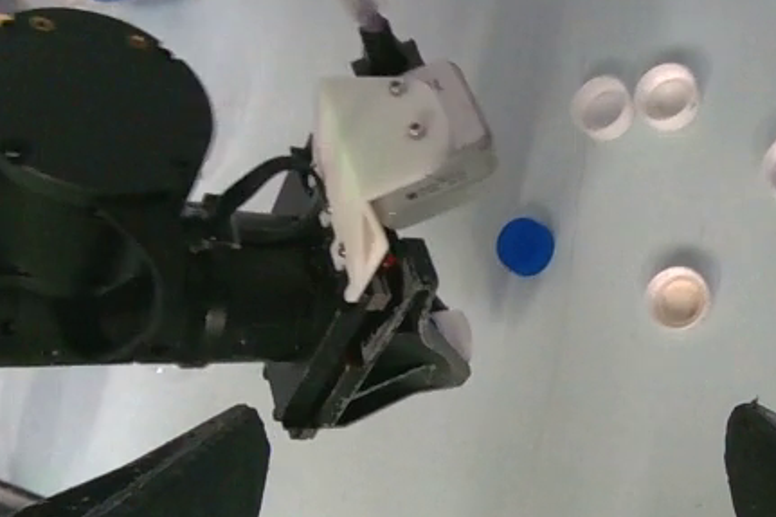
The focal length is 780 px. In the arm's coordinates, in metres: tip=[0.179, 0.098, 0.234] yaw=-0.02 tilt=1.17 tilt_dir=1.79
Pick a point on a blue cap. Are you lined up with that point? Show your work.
Blue cap: pixel (524, 245)
Spot straight below the gripper: (750, 460)
Gap right in the image ≈ -0.104 m
Gap up in the image ≈ 0.115 m
Image right, in the arm's axes = (cos(yaw), sin(yaw)) = (cos(-0.02), sin(-0.02)) = (1.000, -0.020)
Image up, in the arm's axes = (-sin(yaw), cos(yaw)) = (0.020, 1.000)
Move = gap right × image right + gap up × image up = -0.104 × (1.000, -0.020) + 0.115 × (0.020, 1.000) = (-0.102, 0.117) m
New position = tip + move = (0.179, 0.098) + (-0.102, 0.117) = (0.077, 0.215) m
Distance to move = √((-0.102)² + 0.117²) = 0.155 m
Lined up (within 0.02 m)? 0.155 ≥ 0.02, so no
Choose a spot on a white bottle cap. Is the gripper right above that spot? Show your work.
White bottle cap: pixel (667, 96)
Spot straight below the gripper: (750, 460)
Gap right in the image ≈ -0.026 m
Gap up in the image ≈ 0.183 m
Image right, in the arm's axes = (cos(yaw), sin(yaw)) = (cos(-0.02), sin(-0.02)) = (1.000, -0.020)
Image up, in the arm's axes = (-sin(yaw), cos(yaw)) = (0.020, 1.000)
Move = gap right × image right + gap up × image up = -0.026 × (1.000, -0.020) + 0.183 × (0.020, 1.000) = (-0.022, 0.184) m
New position = tip + move = (0.179, 0.098) + (-0.022, 0.184) = (0.157, 0.282) m
Distance to move = √((-0.022)² + 0.184²) = 0.185 m
Lined up (within 0.02 m)? 0.185 ≥ 0.02, so no
